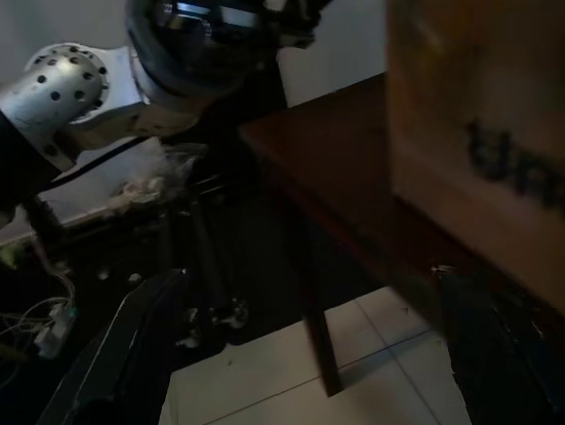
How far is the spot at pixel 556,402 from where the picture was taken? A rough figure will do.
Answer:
6 centimetres, roughly.
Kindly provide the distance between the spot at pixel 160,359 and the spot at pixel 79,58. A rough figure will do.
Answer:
About 21 centimetres apart.
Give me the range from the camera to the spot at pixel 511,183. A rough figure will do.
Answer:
Roughly 23 centimetres from the viewpoint.
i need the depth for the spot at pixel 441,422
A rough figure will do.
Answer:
The spot at pixel 441,422 sits about 91 centimetres away.
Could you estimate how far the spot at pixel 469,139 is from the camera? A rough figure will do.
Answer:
It's roughly 25 centimetres from the lens.
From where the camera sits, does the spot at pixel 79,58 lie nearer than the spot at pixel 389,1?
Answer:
Yes.
